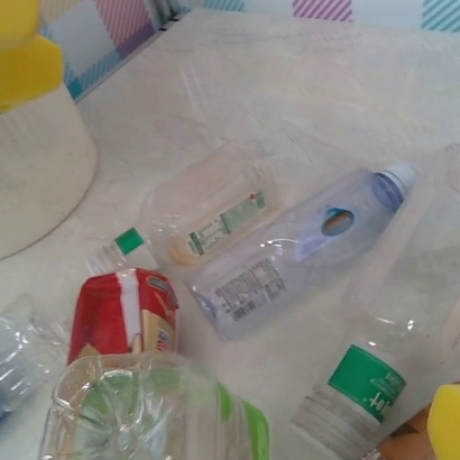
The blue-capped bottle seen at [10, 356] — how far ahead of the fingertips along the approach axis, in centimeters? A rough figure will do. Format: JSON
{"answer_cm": 22}

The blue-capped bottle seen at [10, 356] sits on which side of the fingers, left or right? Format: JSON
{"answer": "left"}

